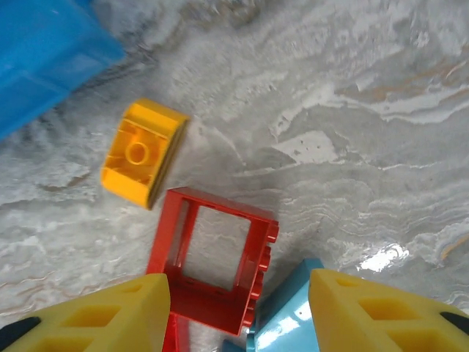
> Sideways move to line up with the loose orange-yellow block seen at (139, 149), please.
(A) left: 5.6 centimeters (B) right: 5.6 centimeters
A
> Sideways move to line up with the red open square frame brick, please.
Right: 1.1 centimeters
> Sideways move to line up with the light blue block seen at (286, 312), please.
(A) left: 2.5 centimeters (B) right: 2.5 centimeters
B
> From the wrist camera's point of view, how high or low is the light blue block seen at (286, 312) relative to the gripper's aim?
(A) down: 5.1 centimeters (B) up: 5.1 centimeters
A
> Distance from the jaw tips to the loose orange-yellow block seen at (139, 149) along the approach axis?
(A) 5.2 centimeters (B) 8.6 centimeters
B
